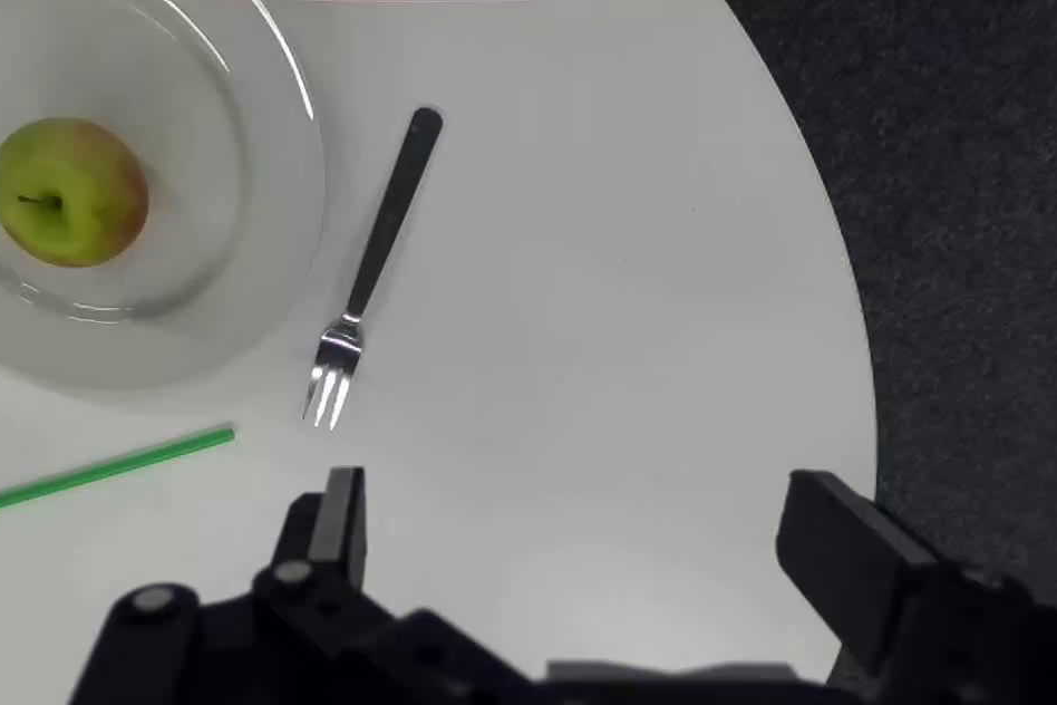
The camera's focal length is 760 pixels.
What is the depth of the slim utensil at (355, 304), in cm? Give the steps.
Real size ~ 19.7 cm
Opposite edges: (313, 423), (425, 107)
Apparent size = sqrt((425 - 313)**2 + (423 - 107)**2) = 335 px
Distance from the camera = focal length * real size / apparent size = 760 * 19.7 / 335 = 44.7 cm
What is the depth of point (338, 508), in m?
0.14
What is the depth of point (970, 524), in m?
1.46
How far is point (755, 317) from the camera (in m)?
0.45
